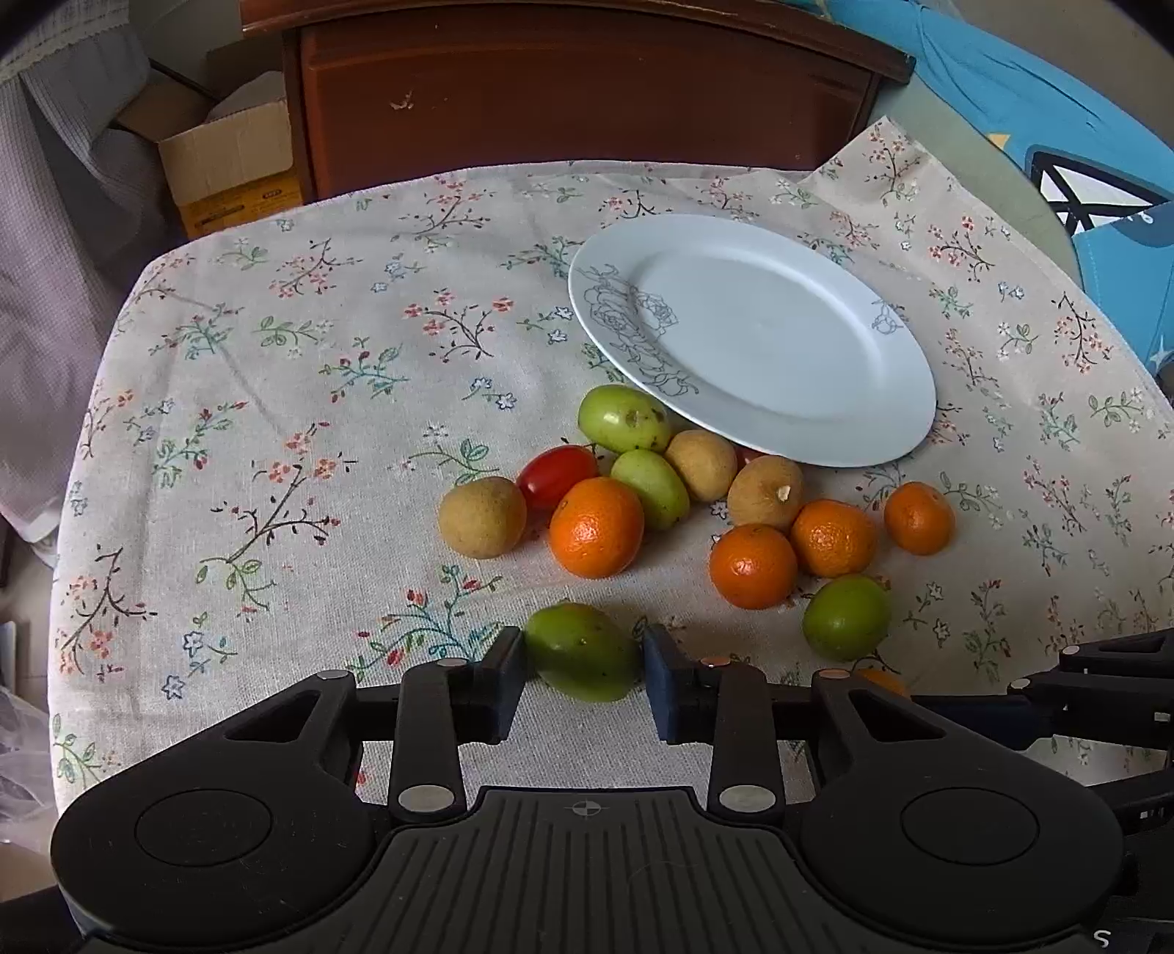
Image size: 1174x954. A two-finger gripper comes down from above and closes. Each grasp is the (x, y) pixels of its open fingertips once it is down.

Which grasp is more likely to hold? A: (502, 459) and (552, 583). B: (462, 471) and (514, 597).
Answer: B

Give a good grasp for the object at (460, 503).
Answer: [[422, 610], [546, 458]]

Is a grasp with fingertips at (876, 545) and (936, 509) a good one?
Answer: Yes

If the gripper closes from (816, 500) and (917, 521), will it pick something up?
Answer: No

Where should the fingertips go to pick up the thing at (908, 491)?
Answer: [[842, 509], [967, 542]]

